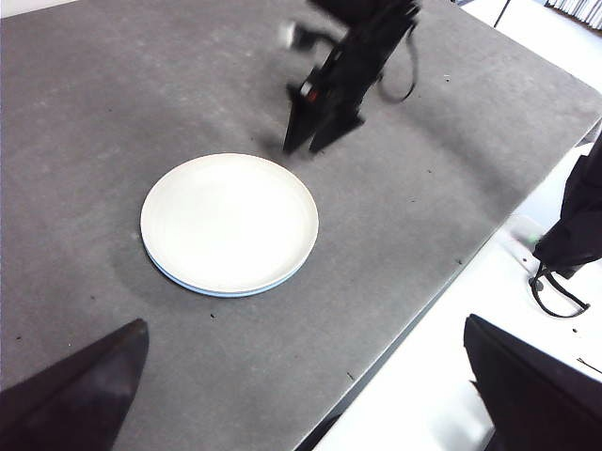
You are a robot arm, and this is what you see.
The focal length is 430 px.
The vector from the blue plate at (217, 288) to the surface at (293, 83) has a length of 41.0 centimeters.
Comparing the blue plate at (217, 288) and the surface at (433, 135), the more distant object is the surface at (433, 135).
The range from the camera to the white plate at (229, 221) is 51.7 centimeters.
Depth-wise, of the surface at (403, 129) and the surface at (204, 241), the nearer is the surface at (204, 241).
